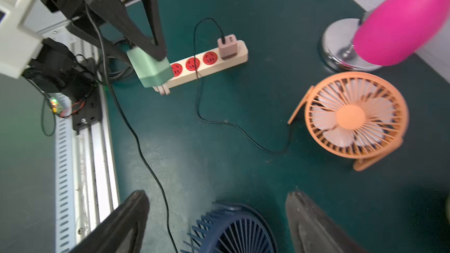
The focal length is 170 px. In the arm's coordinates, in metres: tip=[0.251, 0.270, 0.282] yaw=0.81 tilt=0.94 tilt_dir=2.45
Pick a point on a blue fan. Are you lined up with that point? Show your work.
Blue fan: pixel (231, 236)
Going straight down, the gripper lands at: (228, 200)
Offset right in the image ≈ 0.005 m
Offset up in the image ≈ -0.040 m
Image right, in the arm's axes = (cos(yaw), sin(yaw)) = (cos(0.81), sin(0.81)) = (0.689, 0.724)
Image up, in the arm's axes = (-sin(yaw), cos(yaw)) = (-0.724, 0.689)
Move = offset right * image right + offset up * image up = 0.005 * (0.689, 0.724) + (-0.040) * (-0.724, 0.689) = (0.032, -0.024) m
Target = tip + move = (0.251, 0.270) + (0.032, -0.024) = (0.283, 0.246) m
Length of the move = sqrt(0.032^2 + (-0.024)^2) = 0.040 m
Lined up (within 0.02 m)? 0.040 >= 0.02, so no
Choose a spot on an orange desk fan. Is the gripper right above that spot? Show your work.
Orange desk fan: pixel (355, 114)
Going straight down, the gripper lands at: (228, 200)
Offset right in the image ≈ 0.209 m
Offset up in the image ≈ 0.116 m
Image right, in the arm's axes = (cos(yaw), sin(yaw)) = (cos(0.81), sin(0.81)) = (0.689, 0.724)
Image up, in the arm's axes = (-sin(yaw), cos(yaw)) = (-0.724, 0.689)
Move = offset right * image right + offset up * image up = 0.209 * (0.689, 0.724) + 0.116 * (-0.724, 0.689) = (0.060, 0.231) m
Target = tip + move = (0.251, 0.270) + (0.060, 0.231) = (0.311, 0.501) m
Length of the move = sqrt(0.060^2 + 0.231^2) = 0.239 m
Lined up (within 0.02 m)? 0.239 >= 0.02, so no
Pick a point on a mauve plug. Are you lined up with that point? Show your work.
Mauve plug: pixel (227, 48)
Going straight down, the gripper lands at: (228, 200)
Offset right in the image ≈ 0.008 m
Offset up in the image ≈ 0.283 m
Image right, in the arm's axes = (cos(yaw), sin(yaw)) = (cos(0.81), sin(0.81)) = (0.689, 0.724)
Image up, in the arm's axes = (-sin(yaw), cos(yaw)) = (-0.724, 0.689)
Move = offset right * image right + offset up * image up = 0.008 * (0.689, 0.724) + 0.283 * (-0.724, 0.689) = (-0.199, 0.201) m
Target = tip + move = (0.251, 0.270) + (-0.199, 0.201) = (0.052, 0.471) m
Length of the move = sqrt((-0.199)^2 + 0.201^2) = 0.283 m
Lined up (within 0.02 m)? 0.283 >= 0.02, so no
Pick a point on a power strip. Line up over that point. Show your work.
Power strip: pixel (242, 53)
Going straight down, the gripper lands at: (228, 200)
Offset right in the image ≈ 0.043 m
Offset up in the image ≈ 0.301 m
Image right, in the arm's axes = (cos(yaw), sin(yaw)) = (cos(0.81), sin(0.81)) = (0.689, 0.724)
Image up, in the arm's axes = (-sin(yaw), cos(yaw)) = (-0.724, 0.689)
Move = offset right * image right + offset up * image up = 0.043 * (0.689, 0.724) + 0.301 * (-0.724, 0.689) = (-0.188, 0.239) m
Target = tip + move = (0.251, 0.270) + (-0.188, 0.239) = (0.063, 0.509) m
Length of the move = sqrt((-0.188)^2 + 0.239^2) = 0.304 m
Lined up already (within 0.02 m)? 0.304 >= 0.02, so no
